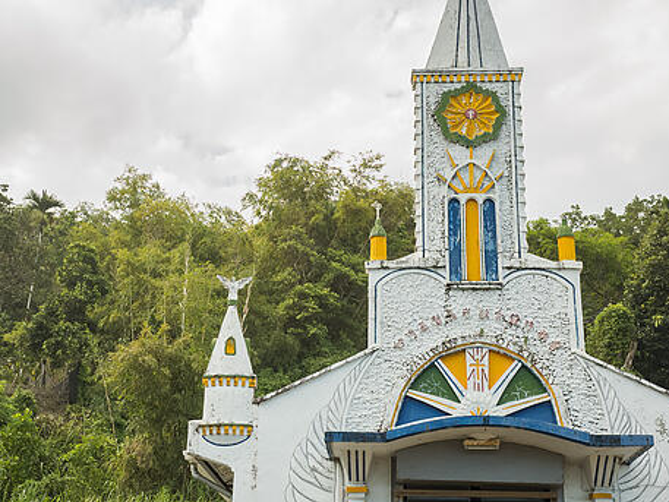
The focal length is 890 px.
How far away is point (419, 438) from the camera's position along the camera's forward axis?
29.9 feet

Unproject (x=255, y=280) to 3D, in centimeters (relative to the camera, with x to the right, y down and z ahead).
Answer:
(-214, 79, 2379)

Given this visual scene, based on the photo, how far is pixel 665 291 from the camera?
23.0 m

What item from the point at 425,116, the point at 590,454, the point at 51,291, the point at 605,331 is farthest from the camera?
the point at 51,291

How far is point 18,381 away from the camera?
2515cm

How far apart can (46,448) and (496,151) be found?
39.0 ft

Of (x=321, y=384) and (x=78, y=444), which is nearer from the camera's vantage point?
(x=321, y=384)

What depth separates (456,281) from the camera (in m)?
10.4

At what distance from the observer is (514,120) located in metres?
11.0

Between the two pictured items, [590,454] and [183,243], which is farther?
[183,243]

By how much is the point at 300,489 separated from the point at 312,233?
17399 millimetres

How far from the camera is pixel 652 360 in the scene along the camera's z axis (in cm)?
2271

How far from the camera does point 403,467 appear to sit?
31.3 feet

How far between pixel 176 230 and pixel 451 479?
16.8 metres

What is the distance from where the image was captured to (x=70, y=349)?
79.8ft

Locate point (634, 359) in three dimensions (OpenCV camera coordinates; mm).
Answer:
(7468, 2713, 22785)

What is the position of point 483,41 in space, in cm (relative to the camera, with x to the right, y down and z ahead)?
(189, -267, 1152)

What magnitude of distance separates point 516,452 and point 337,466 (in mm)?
1918

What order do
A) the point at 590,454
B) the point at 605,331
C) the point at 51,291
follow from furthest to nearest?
1. the point at 51,291
2. the point at 605,331
3. the point at 590,454

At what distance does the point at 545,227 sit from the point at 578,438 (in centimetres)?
1880

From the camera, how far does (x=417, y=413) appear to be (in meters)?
9.88

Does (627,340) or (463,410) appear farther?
(627,340)

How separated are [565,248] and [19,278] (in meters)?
24.2
